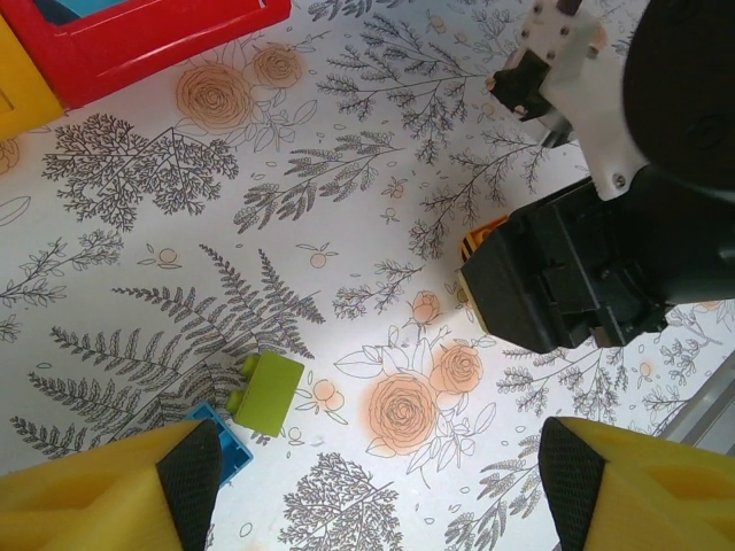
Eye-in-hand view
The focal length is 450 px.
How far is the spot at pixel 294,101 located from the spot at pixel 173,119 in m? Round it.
The actual distance between the spot at pixel 294,101 and the spot at pixel 173,119 is close to 0.07 m.
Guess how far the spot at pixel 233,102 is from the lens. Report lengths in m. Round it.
The spot at pixel 233,102 appears at a camera distance of 0.24 m.
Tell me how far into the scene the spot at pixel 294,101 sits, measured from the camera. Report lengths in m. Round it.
The camera depth at the spot at pixel 294,101 is 0.25 m.
